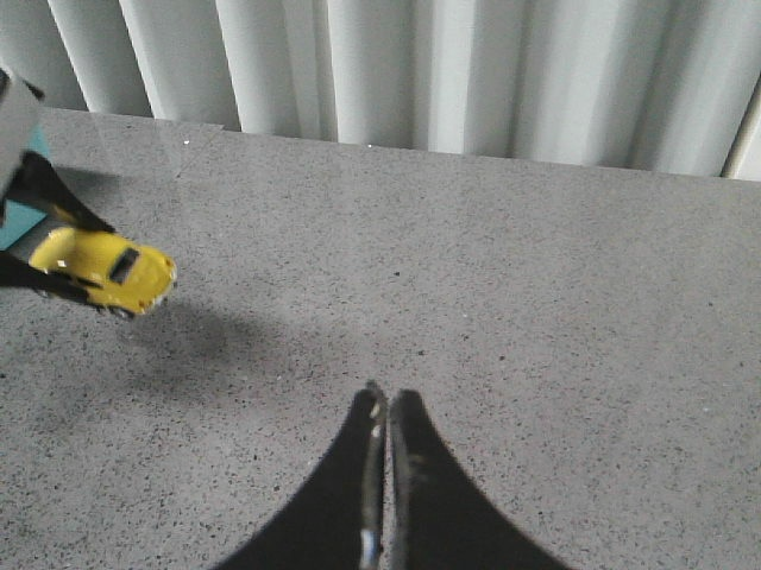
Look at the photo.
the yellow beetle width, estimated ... 4.5 centimetres
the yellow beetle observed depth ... 35.3 centimetres
